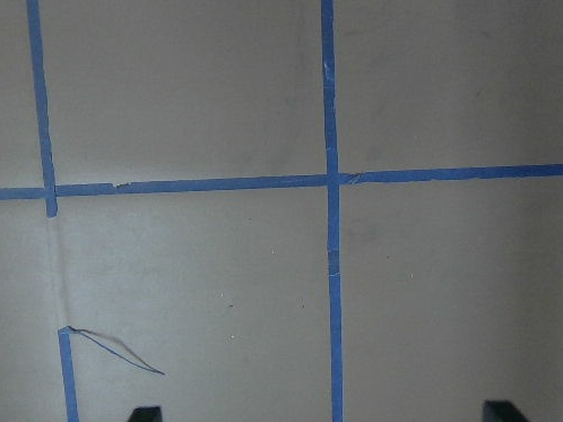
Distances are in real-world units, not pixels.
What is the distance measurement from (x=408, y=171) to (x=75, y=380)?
35.7 centimetres

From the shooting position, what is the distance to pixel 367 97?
44.7cm

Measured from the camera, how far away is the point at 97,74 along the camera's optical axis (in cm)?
44.5

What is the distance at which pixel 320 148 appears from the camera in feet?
1.485

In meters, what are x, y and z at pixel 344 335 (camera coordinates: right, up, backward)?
(0.057, -0.113, -0.474)

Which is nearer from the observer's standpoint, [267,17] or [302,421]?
[267,17]

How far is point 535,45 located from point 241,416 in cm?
41.5

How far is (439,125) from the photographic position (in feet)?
1.476

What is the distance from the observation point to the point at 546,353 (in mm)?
476

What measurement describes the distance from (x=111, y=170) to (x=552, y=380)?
44.1 centimetres

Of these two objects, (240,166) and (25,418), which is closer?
(240,166)

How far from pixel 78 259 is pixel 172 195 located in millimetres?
103

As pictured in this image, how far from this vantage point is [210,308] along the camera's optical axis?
1.547ft

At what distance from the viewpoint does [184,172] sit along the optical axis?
0.455m

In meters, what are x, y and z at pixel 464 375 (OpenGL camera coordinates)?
(0.168, -0.151, -0.479)

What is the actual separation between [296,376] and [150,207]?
0.202 meters

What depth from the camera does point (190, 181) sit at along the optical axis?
456mm

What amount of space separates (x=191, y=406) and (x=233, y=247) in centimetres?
15.7

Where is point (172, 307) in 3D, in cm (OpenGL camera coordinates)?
(-9.8, -8.7, -47.1)

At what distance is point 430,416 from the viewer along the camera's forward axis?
0.485 metres

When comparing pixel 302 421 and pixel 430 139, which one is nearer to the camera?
pixel 430 139
